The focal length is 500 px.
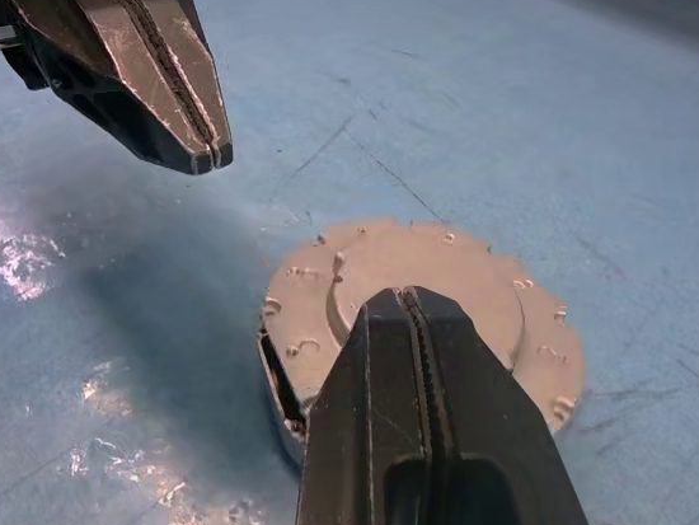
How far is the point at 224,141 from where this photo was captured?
0.098 metres

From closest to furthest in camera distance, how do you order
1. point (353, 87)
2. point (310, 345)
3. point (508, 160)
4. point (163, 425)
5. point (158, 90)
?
point (158, 90)
point (310, 345)
point (163, 425)
point (508, 160)
point (353, 87)

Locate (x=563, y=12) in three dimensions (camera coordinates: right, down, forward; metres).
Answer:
(0.183, -0.214, 0.420)

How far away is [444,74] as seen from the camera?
333mm

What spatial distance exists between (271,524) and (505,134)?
0.238 meters

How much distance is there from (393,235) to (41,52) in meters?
0.096

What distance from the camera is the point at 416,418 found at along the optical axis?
65mm

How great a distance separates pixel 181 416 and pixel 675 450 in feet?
0.558

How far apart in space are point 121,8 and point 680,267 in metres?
0.246

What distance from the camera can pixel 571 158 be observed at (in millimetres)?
281

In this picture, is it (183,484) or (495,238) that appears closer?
(183,484)

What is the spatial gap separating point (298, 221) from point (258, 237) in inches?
0.79

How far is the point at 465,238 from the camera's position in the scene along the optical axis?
14.9cm

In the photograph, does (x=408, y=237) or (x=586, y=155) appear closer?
(x=408, y=237)

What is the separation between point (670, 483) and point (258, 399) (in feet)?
0.459

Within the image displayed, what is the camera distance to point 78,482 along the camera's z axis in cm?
15.5

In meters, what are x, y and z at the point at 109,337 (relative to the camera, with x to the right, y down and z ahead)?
(-0.091, 0.029, 0.189)

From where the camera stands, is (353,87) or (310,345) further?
(353,87)

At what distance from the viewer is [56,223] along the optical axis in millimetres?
226

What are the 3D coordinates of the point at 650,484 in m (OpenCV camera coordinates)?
(0.098, 0.073, 0.166)

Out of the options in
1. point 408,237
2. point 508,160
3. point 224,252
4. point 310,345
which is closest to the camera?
point 310,345

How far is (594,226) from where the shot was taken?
246 millimetres

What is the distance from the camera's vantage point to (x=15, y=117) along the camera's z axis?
0.913 ft
